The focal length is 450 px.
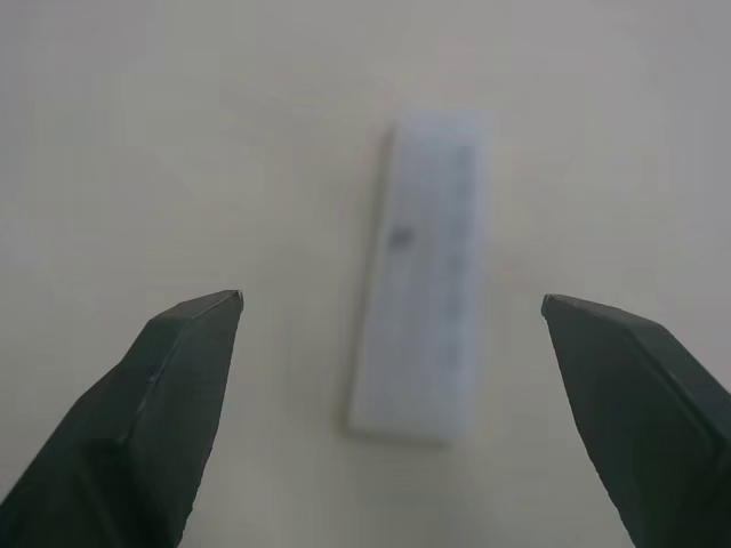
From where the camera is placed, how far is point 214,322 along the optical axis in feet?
0.275

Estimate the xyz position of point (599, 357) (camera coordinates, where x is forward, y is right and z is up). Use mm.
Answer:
(78, 41, -14)

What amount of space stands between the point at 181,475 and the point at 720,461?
7.3 cm

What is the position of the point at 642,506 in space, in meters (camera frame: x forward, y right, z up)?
(0.066, 0.041, -0.035)

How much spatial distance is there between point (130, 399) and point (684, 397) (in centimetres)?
7.4

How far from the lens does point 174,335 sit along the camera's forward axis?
0.069 metres

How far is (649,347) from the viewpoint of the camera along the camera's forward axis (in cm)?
6.7

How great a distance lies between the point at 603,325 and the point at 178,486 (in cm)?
7.3

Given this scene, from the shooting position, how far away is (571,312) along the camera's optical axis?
90 millimetres

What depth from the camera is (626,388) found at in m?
0.070

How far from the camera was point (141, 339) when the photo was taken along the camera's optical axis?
0.226 feet

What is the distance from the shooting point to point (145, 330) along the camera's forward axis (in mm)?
71

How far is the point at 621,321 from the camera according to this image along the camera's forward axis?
0.073 meters
